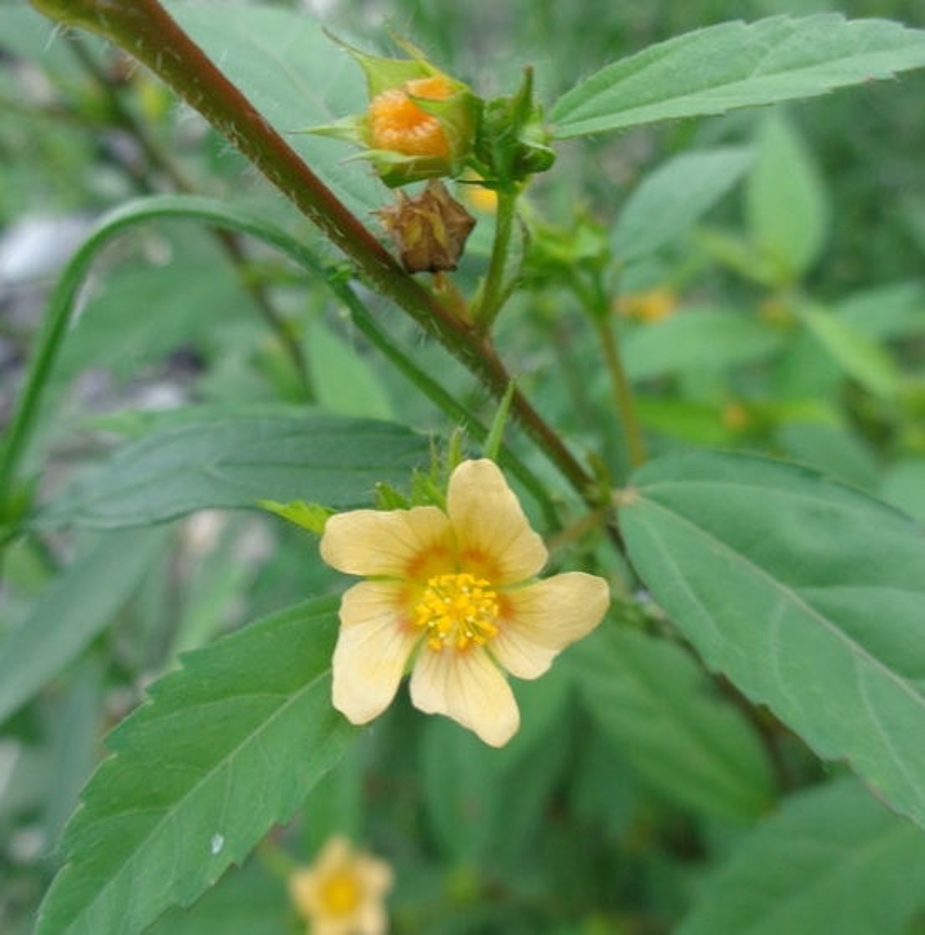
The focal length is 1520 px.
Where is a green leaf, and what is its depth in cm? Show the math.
Location: (240, 469)
Opposite edges: (35, 516), (424, 442)
Span in pixels = √((424 - 35)² + (516 - 442)²) = 396 px
True span ≈ 2.8 cm
Depth = focal length · true span / span in pixels = 1520 · 2.8 / 396 = 10.7 cm
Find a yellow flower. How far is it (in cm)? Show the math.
Location: (452, 604)
Opposite edges: (342, 628), (603, 581)
Span in pixels = √((603 - 342)² + (628 - 581)²) = 265 px
True span ≈ 1.7 cm
Depth = focal length · true span / span in pixels = 1520 · 1.7 / 265 = 9.8 cm
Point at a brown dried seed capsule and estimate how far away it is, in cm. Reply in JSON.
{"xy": [429, 229], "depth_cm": 9.2}
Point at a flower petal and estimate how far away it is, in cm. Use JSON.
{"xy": [372, 648], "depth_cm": 9.4}
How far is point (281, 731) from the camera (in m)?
0.09
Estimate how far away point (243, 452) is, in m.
0.11
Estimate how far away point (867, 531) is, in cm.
10.0
